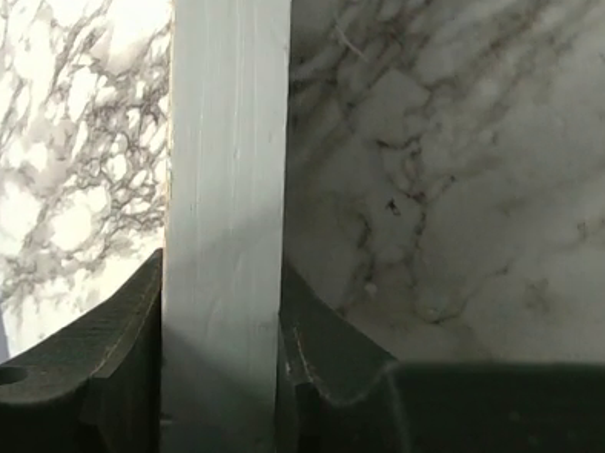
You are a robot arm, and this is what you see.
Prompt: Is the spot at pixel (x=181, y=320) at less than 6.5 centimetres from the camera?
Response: no

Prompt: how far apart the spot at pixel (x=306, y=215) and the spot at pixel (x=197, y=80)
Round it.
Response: Just about 26 centimetres.

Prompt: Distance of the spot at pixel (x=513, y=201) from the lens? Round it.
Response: Estimated at 28 centimetres.

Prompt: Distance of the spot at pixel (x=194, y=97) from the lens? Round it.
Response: Maybe 10 centimetres.

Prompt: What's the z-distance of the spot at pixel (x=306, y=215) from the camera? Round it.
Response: Depth: 36 centimetres.

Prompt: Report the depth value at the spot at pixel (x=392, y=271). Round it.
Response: It's 33 centimetres away.

